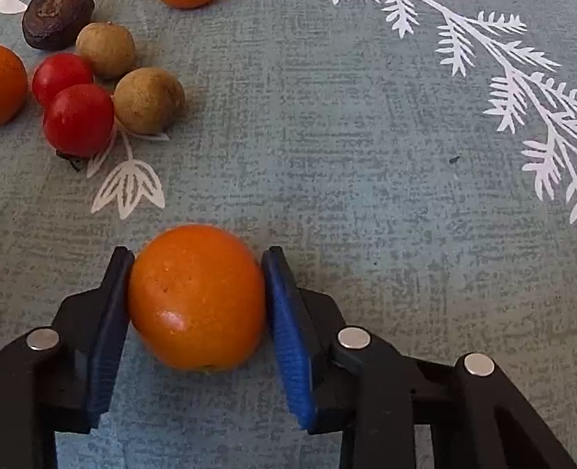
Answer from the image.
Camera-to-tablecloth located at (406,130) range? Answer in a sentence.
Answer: The camera is separated from the tablecloth located at (406,130) by 15.9 cm.
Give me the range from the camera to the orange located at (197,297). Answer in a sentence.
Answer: The distance between the lens and the orange located at (197,297) is 9.9 cm.
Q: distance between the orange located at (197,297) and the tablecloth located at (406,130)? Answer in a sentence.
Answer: The actual distance between the orange located at (197,297) and the tablecloth located at (406,130) is close to 10.5 cm.
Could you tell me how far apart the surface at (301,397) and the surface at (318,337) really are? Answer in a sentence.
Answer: From the surface at (301,397) to the surface at (318,337) it is 1.3 cm.
